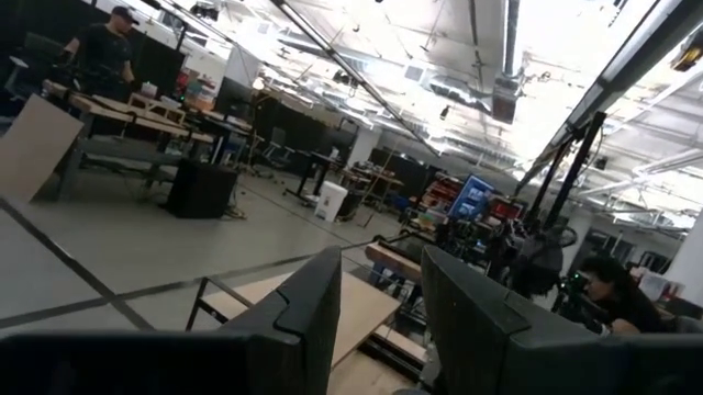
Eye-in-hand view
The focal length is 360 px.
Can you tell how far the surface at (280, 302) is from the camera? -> 6.9 cm
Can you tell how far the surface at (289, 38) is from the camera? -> 538.3 cm
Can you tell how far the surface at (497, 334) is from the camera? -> 6.3 cm
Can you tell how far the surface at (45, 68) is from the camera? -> 331.2 cm
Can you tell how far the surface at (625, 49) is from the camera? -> 204.5 cm
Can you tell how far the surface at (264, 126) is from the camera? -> 567.3 cm
